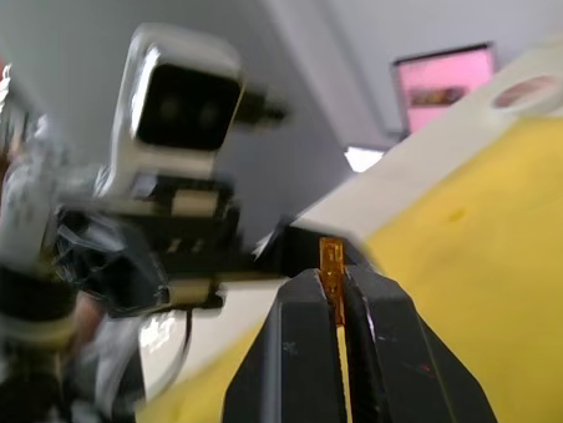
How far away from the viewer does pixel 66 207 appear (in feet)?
0.594

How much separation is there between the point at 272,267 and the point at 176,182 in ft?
0.184

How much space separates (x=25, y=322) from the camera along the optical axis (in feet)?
1.010

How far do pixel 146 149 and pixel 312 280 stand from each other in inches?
5.81

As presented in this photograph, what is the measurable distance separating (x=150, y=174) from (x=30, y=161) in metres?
0.124

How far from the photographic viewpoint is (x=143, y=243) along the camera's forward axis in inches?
6.31

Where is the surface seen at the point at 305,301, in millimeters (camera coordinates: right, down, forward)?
(4, 14, 76)

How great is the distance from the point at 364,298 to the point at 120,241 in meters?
0.107

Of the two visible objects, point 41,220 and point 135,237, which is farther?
point 41,220

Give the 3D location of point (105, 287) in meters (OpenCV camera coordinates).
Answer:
(-0.059, 0.026, 0.164)

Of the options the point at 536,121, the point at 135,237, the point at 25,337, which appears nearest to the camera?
the point at 135,237

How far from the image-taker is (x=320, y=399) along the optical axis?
0.196ft

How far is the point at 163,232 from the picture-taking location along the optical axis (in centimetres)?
19.5

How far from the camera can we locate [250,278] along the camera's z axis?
213 millimetres

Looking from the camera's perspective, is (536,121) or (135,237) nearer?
(135,237)

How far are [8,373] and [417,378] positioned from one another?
0.316 meters

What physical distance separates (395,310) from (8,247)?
0.284m

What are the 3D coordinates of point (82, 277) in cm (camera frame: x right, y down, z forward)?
(-6.9, 2.3, 17.0)

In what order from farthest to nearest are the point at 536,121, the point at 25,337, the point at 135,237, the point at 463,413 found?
the point at 536,121
the point at 25,337
the point at 135,237
the point at 463,413

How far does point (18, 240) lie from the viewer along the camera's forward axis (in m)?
0.287

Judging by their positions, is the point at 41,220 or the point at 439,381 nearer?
the point at 439,381

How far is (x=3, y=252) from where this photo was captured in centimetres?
29.4

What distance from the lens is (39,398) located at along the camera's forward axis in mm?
315
